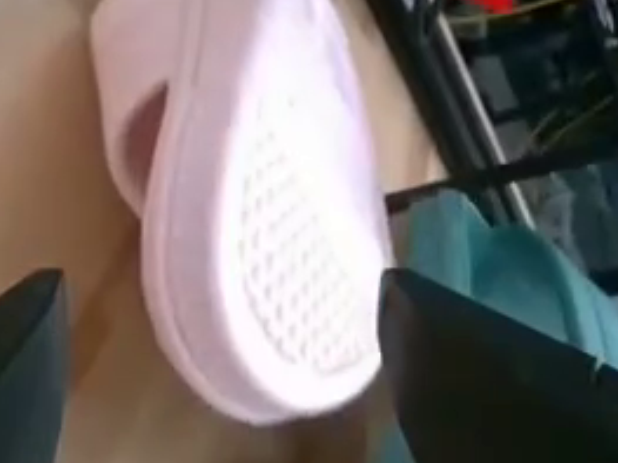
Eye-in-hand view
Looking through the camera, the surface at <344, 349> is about 186 mm away.
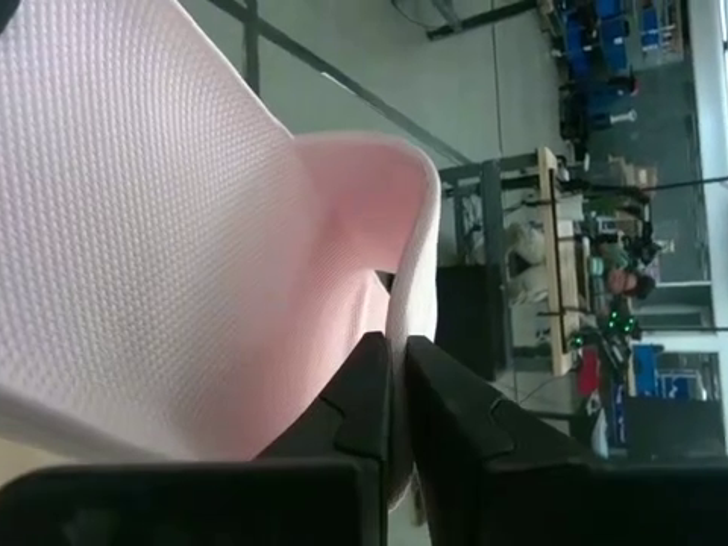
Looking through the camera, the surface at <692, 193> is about 4283 mm away.
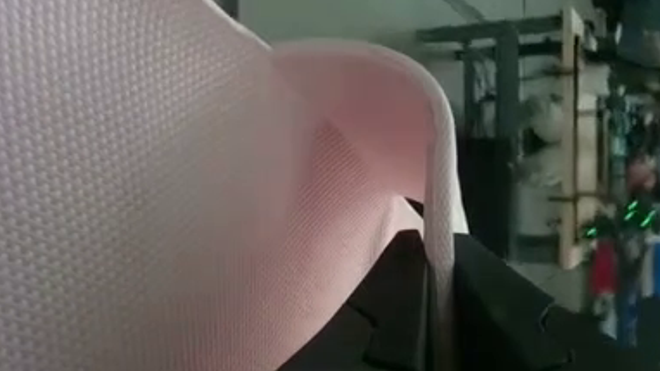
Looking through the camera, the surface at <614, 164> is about 2696 mm away.
